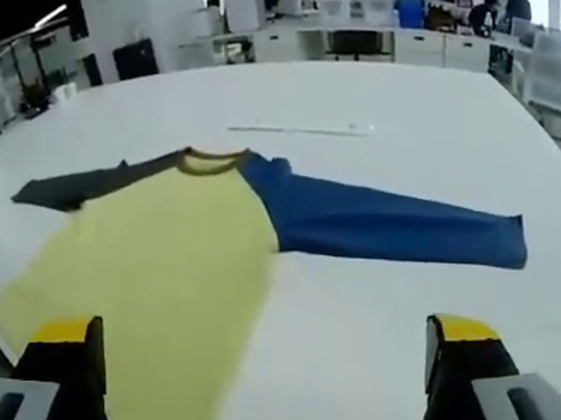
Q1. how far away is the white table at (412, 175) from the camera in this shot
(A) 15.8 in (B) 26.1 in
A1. A

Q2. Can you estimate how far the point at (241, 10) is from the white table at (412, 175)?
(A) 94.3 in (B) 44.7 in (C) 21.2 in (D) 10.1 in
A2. A

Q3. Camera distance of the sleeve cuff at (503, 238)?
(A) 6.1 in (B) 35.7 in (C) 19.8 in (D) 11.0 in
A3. D

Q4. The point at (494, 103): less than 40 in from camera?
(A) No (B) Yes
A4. B

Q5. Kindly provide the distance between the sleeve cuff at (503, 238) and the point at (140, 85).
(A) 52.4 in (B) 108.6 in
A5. A

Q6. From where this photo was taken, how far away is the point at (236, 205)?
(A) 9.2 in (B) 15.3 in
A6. B

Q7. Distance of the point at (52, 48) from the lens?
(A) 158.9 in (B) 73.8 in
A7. A

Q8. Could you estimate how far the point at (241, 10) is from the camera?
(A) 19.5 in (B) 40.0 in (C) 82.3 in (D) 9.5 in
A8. C

